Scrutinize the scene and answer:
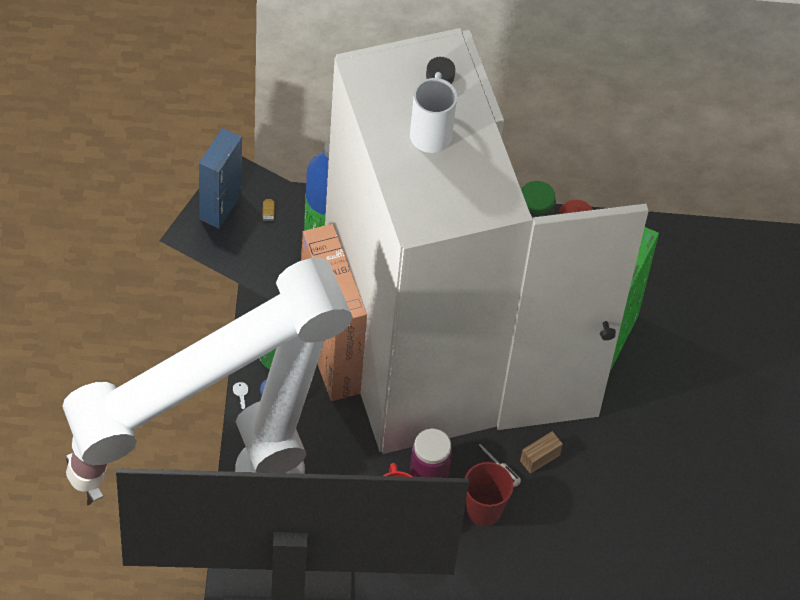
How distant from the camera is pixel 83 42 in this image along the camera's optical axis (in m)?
6.539

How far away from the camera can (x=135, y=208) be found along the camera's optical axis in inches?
248.66

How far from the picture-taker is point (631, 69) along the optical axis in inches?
207.99

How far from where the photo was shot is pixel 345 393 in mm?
5024

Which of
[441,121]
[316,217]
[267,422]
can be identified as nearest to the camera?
[441,121]

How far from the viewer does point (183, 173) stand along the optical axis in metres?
6.370

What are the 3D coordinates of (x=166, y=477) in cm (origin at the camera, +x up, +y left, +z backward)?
(-27.9, 36.7, -442.3)

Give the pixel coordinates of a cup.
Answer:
[487, 492]

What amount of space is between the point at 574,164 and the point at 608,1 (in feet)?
1.769

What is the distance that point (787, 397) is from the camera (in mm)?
5087

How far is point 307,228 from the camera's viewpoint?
5128mm

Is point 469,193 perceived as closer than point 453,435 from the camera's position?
Yes

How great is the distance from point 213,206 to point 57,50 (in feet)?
4.936

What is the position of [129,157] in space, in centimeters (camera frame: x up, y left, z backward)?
(32.3, 61.3, -638.4)

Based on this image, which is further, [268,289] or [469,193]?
[268,289]

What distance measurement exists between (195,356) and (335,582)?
22.81 inches

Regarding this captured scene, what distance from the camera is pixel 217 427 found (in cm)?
604.6

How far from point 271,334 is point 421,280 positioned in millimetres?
255

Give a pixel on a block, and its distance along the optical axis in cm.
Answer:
(541, 452), 495.4 cm
